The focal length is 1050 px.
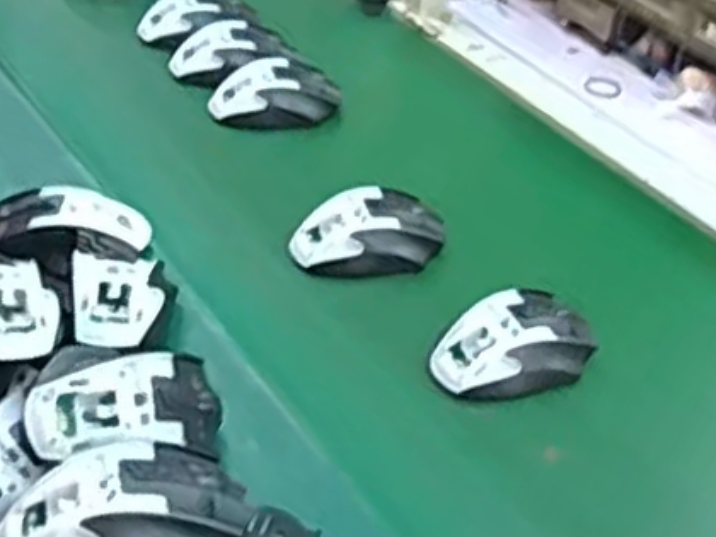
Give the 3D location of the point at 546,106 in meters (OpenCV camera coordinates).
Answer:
(0.187, -0.161, 1.027)

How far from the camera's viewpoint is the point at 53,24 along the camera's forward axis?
109.3cm

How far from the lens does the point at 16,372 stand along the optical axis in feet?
2.003

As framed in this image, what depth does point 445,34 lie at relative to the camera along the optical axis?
1.115 metres

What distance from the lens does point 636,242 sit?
84.2 cm

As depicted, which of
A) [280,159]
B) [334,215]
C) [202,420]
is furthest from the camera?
[280,159]

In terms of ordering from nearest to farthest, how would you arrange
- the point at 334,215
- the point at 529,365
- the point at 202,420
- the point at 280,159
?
the point at 202,420
the point at 529,365
the point at 334,215
the point at 280,159

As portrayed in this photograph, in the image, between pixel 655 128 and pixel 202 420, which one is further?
pixel 655 128

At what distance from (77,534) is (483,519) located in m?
0.289

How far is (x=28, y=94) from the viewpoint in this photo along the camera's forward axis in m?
0.990

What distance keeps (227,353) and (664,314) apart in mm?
326

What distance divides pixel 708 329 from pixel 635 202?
0.519 feet

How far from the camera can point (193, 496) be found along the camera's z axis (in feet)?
1.767

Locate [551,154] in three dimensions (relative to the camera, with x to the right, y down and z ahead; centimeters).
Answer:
(17.6, -10.4, 94.4)

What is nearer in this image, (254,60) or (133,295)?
(133,295)

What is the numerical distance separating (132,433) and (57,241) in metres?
0.224

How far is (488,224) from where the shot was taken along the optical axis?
86.0 centimetres

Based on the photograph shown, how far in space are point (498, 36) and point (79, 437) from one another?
0.712m

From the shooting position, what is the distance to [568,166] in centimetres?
92.8

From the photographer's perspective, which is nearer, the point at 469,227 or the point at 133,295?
the point at 133,295

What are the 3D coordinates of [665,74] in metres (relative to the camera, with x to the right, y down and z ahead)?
(0.311, -0.197, 1.039)

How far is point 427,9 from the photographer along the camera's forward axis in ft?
3.722

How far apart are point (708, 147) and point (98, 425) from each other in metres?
0.645
